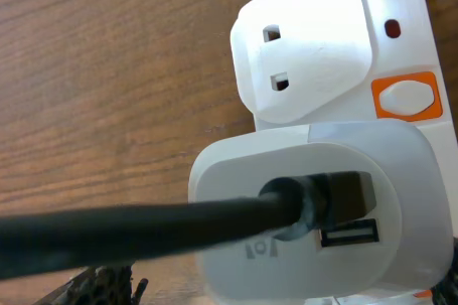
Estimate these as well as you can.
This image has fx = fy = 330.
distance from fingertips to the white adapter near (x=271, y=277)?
0.014 m
